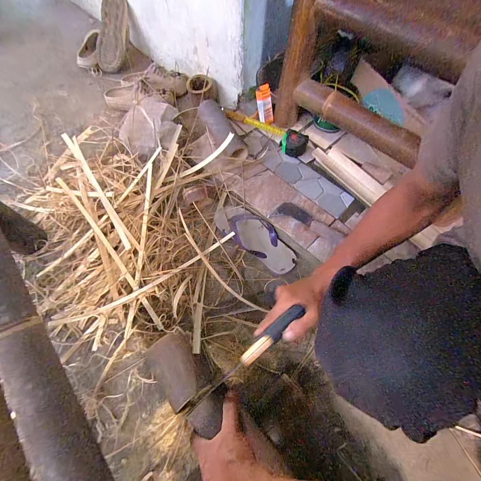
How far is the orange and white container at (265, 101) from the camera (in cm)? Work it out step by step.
Endpoints: (263, 84), (267, 124)
True size ≈ 12.9 cm
Apparent size = sqrt((267 - 263)^2 + (124 - 84)^2) = 40 px
Focal length ≈ 240 px
Distance from the camera = focal length * true size / apparent size = 240 * 12.9 / 40 = 77.4 cm
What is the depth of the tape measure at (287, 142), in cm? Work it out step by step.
Endpoints: (223, 111), (308, 139)
True size ≈ 29.2 cm
Apparent size = sqrt((308 - 223)^2 + (139 - 111)^2) = 89 px
Distance from the camera = focal length * true size / apparent size = 240 * 29.2 / 89 = 78.7 cm
